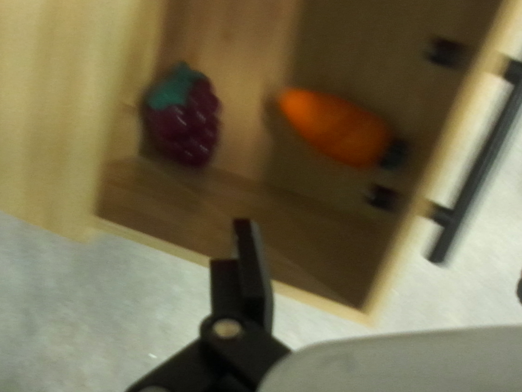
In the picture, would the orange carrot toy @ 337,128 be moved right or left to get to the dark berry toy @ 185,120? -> left
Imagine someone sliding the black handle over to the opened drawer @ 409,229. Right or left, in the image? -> left
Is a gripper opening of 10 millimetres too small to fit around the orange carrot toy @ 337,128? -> Yes
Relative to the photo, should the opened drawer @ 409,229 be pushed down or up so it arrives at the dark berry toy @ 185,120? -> up
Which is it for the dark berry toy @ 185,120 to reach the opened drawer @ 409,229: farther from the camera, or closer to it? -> closer
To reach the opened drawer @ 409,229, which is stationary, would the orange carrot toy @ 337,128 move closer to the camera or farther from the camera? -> closer
